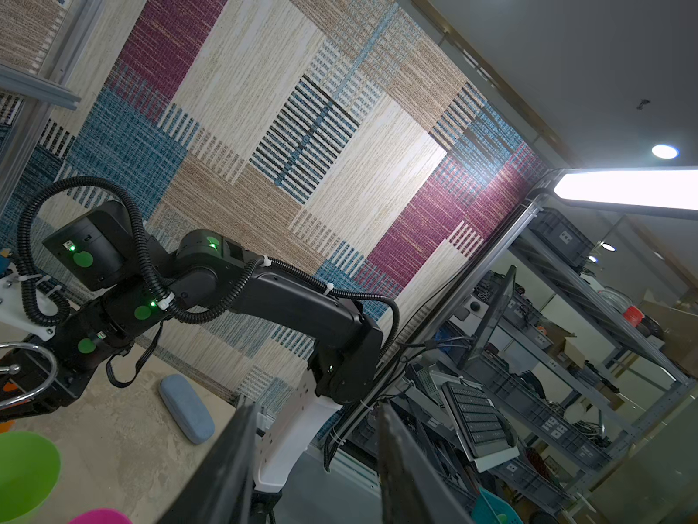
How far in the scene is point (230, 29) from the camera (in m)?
0.578

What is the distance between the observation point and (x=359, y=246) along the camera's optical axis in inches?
29.36

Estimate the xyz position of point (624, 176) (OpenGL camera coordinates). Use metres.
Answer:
(0.496, 0.148, -0.599)

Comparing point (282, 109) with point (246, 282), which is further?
point (282, 109)

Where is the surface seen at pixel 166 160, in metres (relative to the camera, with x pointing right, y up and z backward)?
(-0.421, 0.218, -0.622)

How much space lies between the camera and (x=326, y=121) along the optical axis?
65.4 cm

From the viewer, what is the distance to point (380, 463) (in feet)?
0.315

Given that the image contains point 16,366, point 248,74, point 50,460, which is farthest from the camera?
point 248,74

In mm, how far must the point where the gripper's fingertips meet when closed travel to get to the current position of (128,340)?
294

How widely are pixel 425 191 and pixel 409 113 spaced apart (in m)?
0.172

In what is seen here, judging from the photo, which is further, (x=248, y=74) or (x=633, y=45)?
(x=633, y=45)

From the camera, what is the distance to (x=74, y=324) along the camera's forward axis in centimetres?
26.2

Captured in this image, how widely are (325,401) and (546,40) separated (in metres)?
2.409

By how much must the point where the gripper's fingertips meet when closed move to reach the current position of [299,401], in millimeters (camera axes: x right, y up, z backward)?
(-65, -149, -349)

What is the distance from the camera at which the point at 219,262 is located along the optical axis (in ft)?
0.949

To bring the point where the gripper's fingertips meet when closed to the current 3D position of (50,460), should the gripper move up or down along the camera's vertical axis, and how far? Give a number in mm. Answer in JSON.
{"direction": "down", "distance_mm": 154}

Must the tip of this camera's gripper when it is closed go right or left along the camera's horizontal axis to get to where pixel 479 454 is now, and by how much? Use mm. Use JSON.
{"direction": "right", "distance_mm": 285}

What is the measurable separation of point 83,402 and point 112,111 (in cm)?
56.2

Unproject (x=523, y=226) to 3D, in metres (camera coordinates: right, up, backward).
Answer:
(0.424, 0.085, -0.784)

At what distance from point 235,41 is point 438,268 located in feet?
2.256

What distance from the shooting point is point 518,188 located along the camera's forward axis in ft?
2.571

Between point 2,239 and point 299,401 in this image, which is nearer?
point 299,401

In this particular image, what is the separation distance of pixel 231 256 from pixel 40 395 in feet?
0.699

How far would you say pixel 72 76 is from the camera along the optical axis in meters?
0.552

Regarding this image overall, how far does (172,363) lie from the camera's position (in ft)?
2.432

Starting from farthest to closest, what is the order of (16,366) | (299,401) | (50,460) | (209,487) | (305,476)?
(305,476)
(299,401)
(50,460)
(16,366)
(209,487)

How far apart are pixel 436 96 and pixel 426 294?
450 mm
